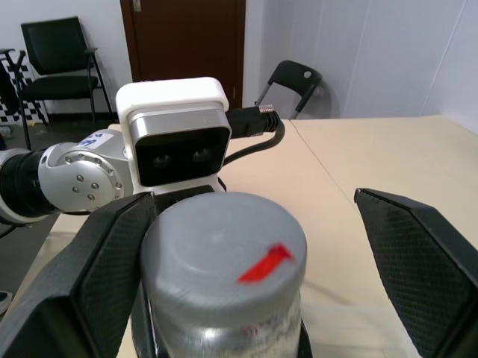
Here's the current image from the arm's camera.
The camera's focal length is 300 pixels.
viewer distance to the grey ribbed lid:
8.1 centimeters
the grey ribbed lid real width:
4.4 centimeters
